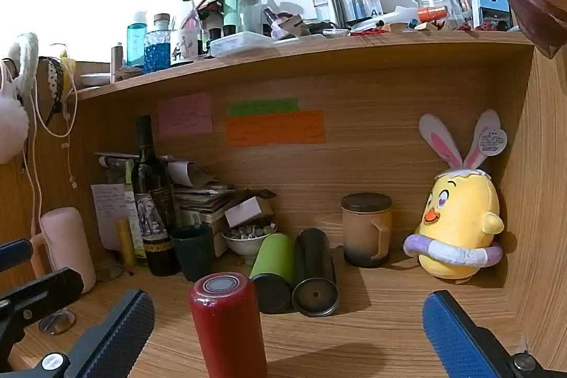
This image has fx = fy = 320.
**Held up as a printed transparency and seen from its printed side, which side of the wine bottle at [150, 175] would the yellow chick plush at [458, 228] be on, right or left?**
Right

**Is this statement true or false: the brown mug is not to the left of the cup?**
True

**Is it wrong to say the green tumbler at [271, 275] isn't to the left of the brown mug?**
Yes

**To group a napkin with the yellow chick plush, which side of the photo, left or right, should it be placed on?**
Right

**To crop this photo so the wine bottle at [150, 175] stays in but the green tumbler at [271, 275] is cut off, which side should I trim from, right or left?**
Right

